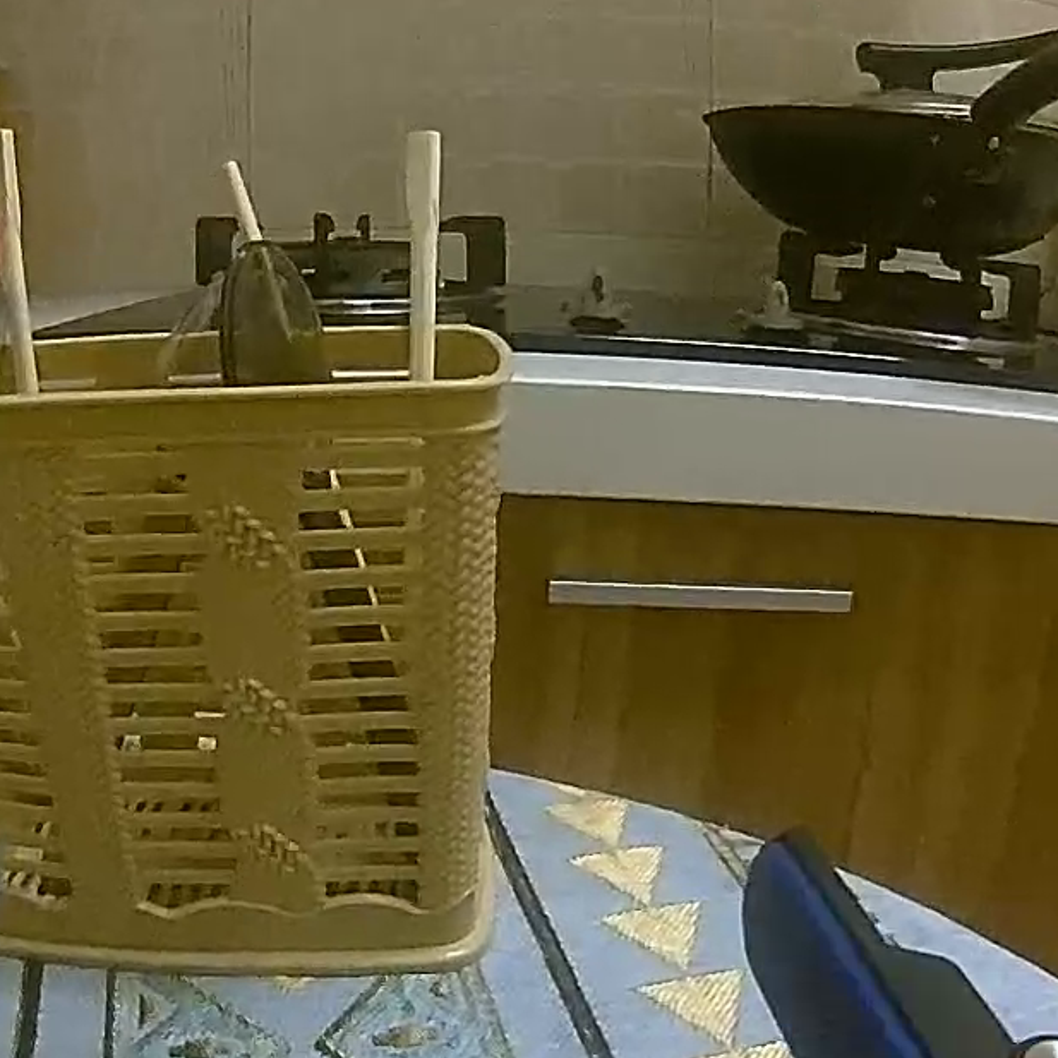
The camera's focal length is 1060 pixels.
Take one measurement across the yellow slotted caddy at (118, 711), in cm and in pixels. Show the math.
Physical size ~ 16.6 cm
Edge pixels: (106, 338), (127, 964)
Size in the image = sqrt((127 - 106)**2 + (964 - 338)**2) = 626 px
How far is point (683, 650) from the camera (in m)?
0.485
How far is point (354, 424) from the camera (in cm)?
20.2
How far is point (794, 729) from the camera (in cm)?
49.4
